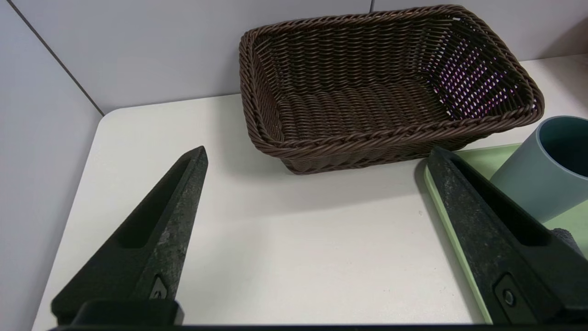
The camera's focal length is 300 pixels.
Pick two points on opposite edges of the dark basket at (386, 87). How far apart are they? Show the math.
True size ~ 29.8 cm
Edges: (242, 104), (525, 70)
Size in pixels = sqrt((525 - 242)**2 + (104 - 70)**2) = 285 px
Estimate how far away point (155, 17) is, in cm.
34.7
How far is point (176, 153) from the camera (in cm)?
39.6
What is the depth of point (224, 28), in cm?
36.9
